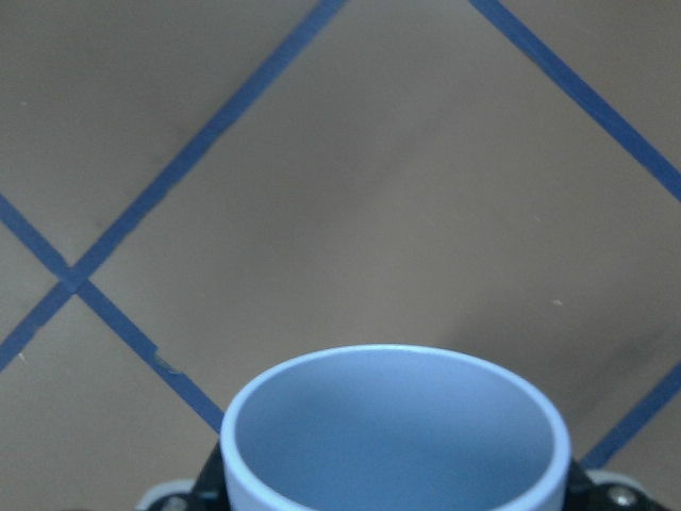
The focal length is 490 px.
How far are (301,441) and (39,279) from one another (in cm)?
18.7

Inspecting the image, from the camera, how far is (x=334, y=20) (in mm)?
242

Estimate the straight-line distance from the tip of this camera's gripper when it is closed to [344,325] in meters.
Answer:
0.087

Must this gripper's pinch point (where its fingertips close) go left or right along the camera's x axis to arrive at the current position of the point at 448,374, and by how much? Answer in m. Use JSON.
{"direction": "right", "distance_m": 0.020}

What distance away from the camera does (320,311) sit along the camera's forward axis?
24.4cm

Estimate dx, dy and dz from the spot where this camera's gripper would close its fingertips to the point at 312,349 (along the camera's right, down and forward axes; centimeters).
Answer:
(-2.7, -1.2, 8.4)

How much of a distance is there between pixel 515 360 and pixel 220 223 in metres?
0.159

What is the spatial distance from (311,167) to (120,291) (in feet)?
0.373

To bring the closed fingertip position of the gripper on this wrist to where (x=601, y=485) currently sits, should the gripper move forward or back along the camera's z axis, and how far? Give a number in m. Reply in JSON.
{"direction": "back", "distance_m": 0.055}

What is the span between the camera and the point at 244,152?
0.802 feet

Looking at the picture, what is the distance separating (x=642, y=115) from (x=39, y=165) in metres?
0.298

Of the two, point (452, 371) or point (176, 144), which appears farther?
point (176, 144)

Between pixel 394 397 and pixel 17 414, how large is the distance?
0.208m

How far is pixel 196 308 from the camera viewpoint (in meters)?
0.246

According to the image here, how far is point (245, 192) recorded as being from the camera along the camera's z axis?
245 millimetres

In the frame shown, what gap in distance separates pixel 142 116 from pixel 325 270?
119mm

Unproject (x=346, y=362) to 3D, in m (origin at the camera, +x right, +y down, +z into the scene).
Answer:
(0.001, 0.033, 0.155)

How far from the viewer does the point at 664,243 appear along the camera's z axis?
0.778 feet

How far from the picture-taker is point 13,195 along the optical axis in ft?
0.817

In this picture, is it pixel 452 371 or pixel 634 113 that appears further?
pixel 634 113

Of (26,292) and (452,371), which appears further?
(26,292)

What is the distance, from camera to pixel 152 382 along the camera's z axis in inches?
9.73

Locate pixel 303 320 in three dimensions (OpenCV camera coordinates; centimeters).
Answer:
(-1.9, 3.1, 24.4)

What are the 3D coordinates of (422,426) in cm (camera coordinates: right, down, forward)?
(2.5, 5.2, 15.1)

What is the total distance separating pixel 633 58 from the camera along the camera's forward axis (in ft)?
0.777
